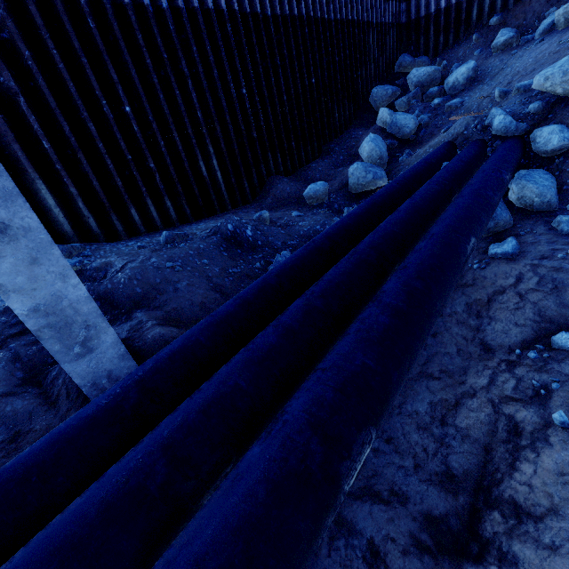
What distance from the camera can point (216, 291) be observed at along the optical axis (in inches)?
216

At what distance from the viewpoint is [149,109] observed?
7.31 meters

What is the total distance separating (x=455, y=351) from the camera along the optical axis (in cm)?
443

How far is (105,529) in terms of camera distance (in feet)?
5.58

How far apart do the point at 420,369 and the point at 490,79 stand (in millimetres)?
13734

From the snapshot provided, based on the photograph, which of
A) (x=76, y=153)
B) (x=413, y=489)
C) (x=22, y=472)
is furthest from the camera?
(x=76, y=153)

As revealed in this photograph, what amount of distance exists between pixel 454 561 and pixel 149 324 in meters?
4.63

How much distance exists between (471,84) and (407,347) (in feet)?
50.3

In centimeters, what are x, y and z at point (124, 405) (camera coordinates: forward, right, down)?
(252, -141, 107)

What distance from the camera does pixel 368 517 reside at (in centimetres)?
301

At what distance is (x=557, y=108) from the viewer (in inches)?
293

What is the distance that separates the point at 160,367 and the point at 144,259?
3.27 m

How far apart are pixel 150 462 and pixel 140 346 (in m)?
2.33

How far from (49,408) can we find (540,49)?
17.3 metres

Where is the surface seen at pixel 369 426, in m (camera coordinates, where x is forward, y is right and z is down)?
(2.05, 0.61, 1.02)

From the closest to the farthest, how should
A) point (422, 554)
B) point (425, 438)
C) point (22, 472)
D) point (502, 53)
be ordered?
1. point (22, 472)
2. point (422, 554)
3. point (425, 438)
4. point (502, 53)

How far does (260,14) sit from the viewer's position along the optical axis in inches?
364

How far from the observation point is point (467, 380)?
405 centimetres

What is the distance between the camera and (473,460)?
3404 mm

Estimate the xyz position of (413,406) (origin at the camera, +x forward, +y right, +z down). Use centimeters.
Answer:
(400, 182, 172)

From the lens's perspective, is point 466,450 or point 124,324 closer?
point 466,450

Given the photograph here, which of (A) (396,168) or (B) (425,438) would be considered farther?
(A) (396,168)
